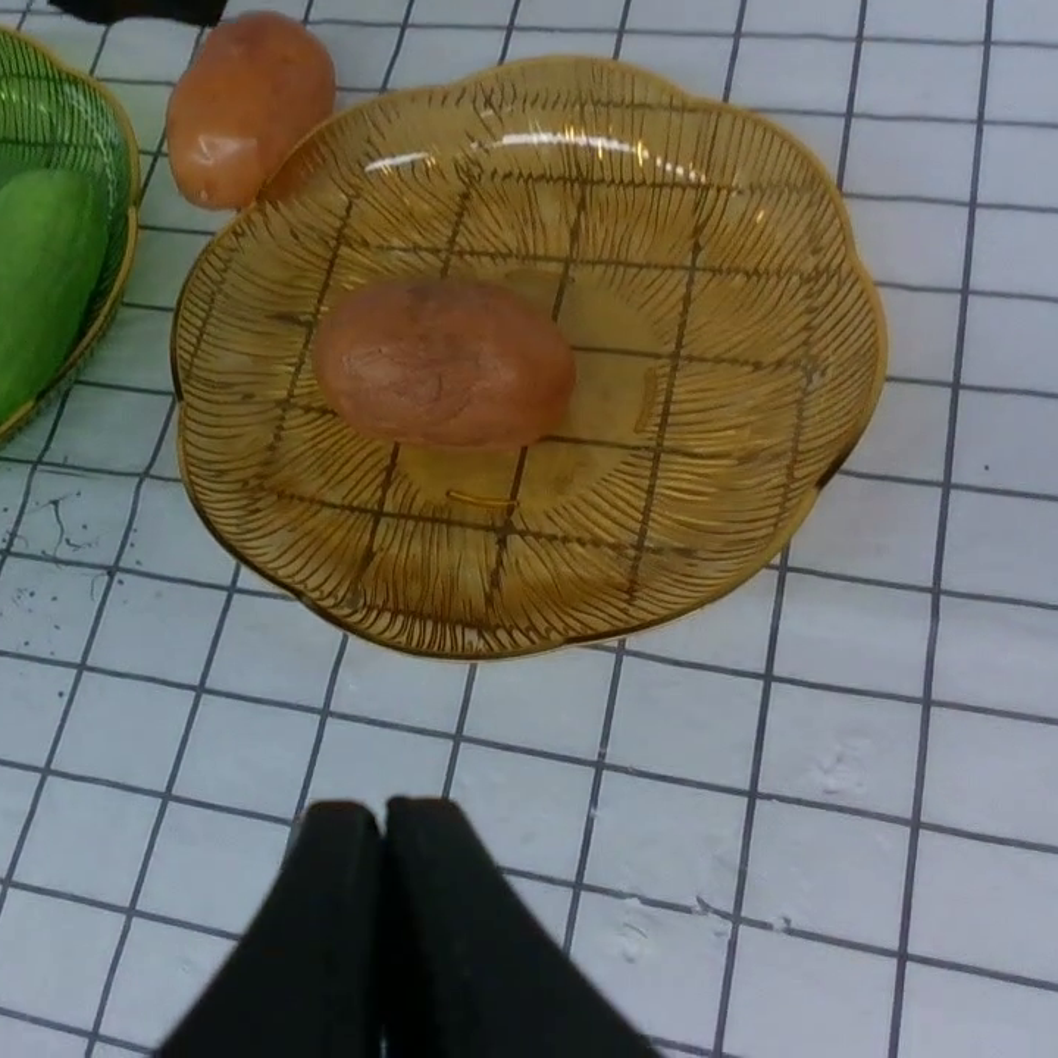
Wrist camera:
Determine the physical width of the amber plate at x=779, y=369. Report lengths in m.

Around 0.248 m.

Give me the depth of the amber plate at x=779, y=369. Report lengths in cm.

Around 48.2 cm.

